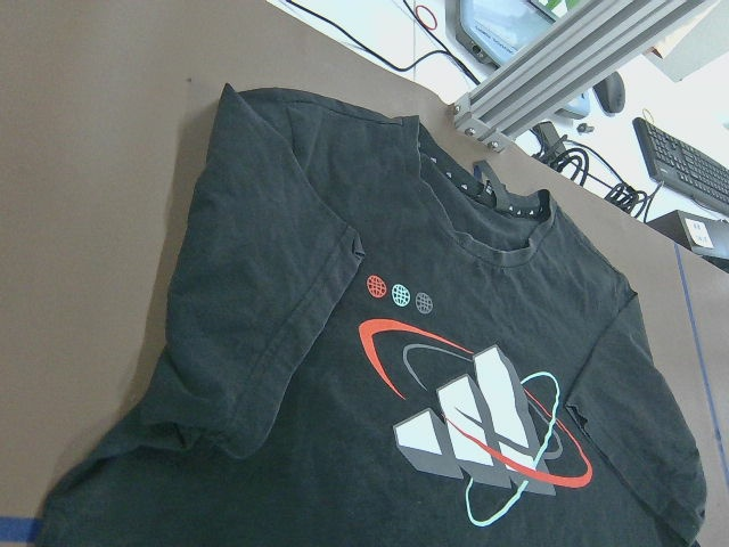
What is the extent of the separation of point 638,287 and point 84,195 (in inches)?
23.66

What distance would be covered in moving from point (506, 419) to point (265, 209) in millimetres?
255

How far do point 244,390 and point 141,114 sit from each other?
190mm

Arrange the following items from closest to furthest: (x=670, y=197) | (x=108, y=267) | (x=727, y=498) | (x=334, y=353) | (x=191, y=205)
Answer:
(x=108, y=267) → (x=191, y=205) → (x=334, y=353) → (x=727, y=498) → (x=670, y=197)

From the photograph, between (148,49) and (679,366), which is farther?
(679,366)

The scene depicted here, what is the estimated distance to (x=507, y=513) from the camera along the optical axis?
0.40 meters

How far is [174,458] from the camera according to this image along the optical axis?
27.5 centimetres

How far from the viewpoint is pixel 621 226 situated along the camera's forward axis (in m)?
0.67

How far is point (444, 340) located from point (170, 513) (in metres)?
0.23

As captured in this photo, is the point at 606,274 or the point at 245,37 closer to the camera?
the point at 245,37

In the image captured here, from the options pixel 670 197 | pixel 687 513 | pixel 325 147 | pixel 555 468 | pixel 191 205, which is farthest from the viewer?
pixel 670 197

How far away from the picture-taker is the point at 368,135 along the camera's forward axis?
1.469 ft

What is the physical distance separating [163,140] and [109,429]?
18.0 cm

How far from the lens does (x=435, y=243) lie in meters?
0.45

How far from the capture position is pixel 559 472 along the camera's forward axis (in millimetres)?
447

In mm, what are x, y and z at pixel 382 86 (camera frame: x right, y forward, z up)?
(16, 489, 176)

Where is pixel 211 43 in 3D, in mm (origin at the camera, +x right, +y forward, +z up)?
(-114, 391, 172)

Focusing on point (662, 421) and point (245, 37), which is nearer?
point (245, 37)

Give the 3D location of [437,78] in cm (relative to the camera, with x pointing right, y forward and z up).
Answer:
(10.2, 74.1, 27.7)

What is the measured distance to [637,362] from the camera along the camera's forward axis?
545 mm

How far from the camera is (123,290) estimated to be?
0.968ft

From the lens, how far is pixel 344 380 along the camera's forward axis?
35.4 cm

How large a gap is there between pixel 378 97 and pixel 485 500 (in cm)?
34.8
